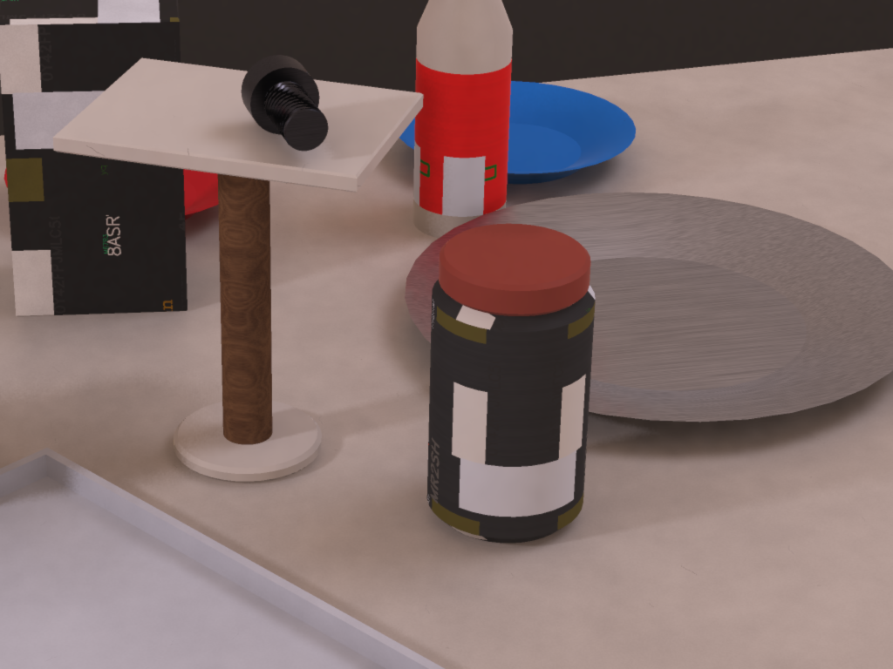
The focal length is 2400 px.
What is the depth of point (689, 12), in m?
3.72
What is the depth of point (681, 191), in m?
1.43
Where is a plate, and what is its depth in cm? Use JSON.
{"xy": [709, 305], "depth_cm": 128.4}
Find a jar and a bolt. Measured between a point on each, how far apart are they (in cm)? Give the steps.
Jar: at (509, 381), depth: about 103.1 cm
Bolt: at (285, 101), depth: about 102.0 cm
Offset in the image plane: about 15.3 cm
Depth offset = 103.1 - 102.0 = 1.1 cm
Total distance = sqrt(offset in the image plane^2 + depth offset^2) = sqrt(15.3^2 + 1.1^2) = 15.3 cm
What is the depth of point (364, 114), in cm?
107.0
